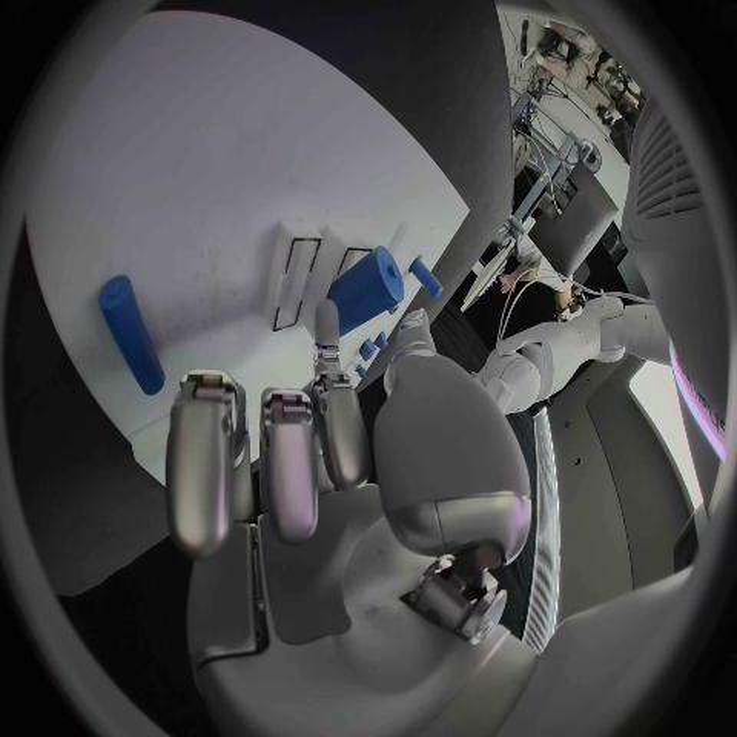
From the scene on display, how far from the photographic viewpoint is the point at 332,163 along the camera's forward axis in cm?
8.9

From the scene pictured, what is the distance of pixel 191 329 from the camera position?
9.0 cm

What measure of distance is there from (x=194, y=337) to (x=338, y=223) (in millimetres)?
104

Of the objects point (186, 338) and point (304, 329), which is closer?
point (186, 338)

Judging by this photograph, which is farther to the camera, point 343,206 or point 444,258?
point 444,258

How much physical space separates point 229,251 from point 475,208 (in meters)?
0.352

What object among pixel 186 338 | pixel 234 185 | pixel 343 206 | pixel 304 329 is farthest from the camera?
pixel 304 329

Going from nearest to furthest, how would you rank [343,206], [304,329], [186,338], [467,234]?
[186,338]
[343,206]
[304,329]
[467,234]

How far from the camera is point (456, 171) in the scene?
167 mm

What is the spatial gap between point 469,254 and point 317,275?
0.453m

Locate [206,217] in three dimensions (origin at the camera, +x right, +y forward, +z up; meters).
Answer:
(-0.065, 0.063, 0.050)

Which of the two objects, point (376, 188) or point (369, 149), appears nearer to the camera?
point (369, 149)

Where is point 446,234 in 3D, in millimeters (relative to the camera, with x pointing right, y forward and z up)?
(117, 253, 149)

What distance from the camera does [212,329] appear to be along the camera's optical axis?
10.3 cm

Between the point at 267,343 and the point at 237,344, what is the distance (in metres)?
0.028

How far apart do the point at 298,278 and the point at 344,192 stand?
0.050m

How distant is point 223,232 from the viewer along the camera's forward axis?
74 mm

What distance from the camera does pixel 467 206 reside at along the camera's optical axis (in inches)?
9.62

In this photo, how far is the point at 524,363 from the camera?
0.280 metres

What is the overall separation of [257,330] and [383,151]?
127mm

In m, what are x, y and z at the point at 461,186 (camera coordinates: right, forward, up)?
(0.119, 0.196, 0.174)

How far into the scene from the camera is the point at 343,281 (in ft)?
0.415

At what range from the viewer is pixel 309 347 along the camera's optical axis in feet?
0.671
